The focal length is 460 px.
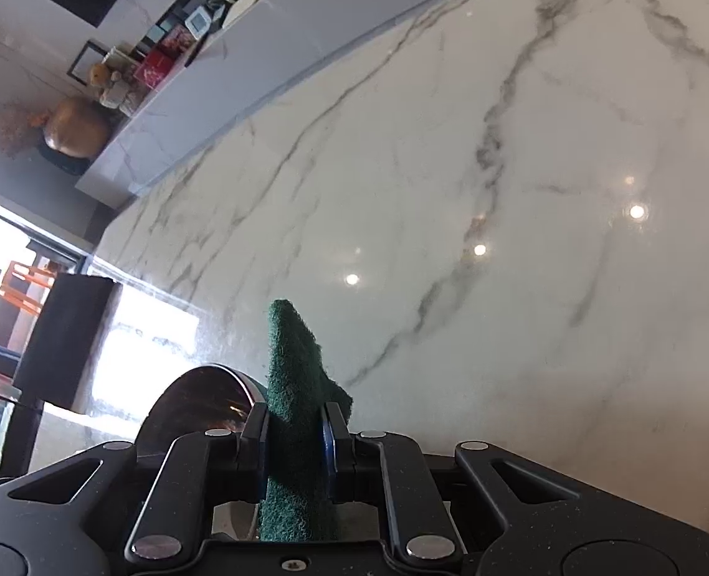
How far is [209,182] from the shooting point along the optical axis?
1.800ft

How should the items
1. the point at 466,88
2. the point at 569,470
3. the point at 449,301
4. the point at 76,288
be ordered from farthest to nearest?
1. the point at 76,288
2. the point at 466,88
3. the point at 449,301
4. the point at 569,470

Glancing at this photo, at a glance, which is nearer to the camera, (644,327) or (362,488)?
(362,488)

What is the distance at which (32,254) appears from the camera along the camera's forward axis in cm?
289.3

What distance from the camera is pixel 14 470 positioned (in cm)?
186.4

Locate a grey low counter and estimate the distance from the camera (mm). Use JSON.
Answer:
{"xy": [298, 27], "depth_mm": 1383}

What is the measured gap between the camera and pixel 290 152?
0.438 metres

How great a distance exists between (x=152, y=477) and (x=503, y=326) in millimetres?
179

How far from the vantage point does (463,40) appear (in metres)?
0.338

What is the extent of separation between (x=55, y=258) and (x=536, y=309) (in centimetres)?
339.7

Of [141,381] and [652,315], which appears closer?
[652,315]

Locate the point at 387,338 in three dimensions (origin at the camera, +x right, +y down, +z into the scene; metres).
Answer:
(0.019, 0.028, 0.263)

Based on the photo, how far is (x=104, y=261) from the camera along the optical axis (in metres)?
0.737

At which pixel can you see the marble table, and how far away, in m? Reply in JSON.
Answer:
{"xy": [516, 195], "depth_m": 0.246}

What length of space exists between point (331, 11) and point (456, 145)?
130.0 centimetres

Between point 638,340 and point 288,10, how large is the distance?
1513 millimetres

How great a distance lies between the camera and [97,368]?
55.0 cm

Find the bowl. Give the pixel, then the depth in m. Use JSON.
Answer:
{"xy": [205, 400], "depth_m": 0.225}

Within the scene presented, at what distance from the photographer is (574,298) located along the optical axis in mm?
200

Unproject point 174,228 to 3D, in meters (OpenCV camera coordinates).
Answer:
(-0.227, -0.077, 0.559)
